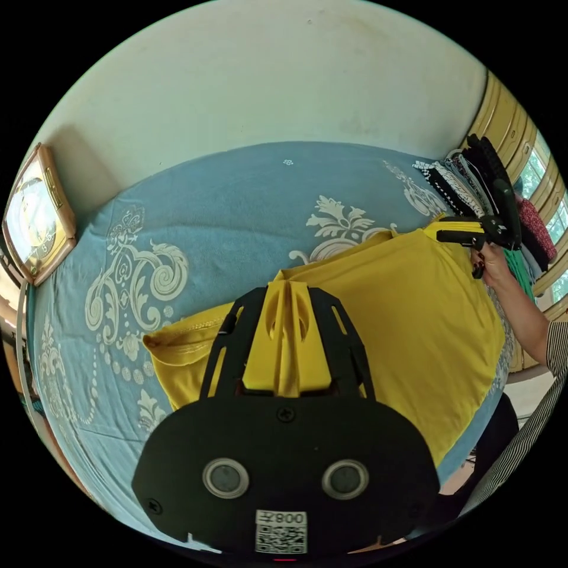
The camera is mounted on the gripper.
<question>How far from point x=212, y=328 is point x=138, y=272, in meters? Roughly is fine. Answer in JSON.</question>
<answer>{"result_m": 0.19}</answer>
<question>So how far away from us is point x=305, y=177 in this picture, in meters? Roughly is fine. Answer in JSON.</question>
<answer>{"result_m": 0.33}</answer>
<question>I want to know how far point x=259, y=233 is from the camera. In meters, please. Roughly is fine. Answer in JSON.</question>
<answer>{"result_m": 0.27}</answer>
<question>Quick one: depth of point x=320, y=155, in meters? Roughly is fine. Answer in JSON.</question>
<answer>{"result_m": 0.39}</answer>
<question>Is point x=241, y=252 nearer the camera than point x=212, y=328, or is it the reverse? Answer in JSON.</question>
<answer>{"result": "point x=212, y=328"}</answer>
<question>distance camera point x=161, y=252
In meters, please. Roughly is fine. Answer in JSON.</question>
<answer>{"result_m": 0.24}</answer>
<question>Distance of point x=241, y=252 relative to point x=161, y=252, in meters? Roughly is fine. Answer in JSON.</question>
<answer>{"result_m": 0.15}</answer>
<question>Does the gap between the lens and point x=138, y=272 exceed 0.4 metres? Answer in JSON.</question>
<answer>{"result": false}</answer>
